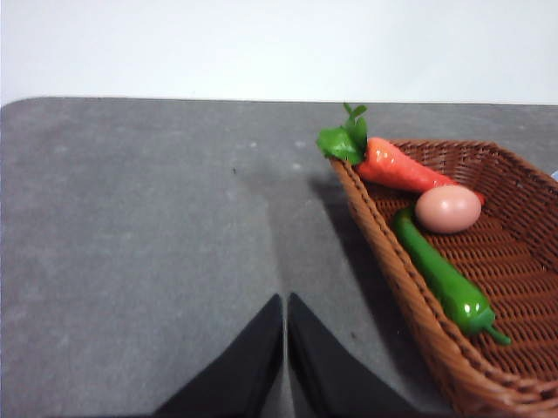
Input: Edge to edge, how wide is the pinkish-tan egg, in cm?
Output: 5.6 cm
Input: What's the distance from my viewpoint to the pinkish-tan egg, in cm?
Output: 34.7 cm
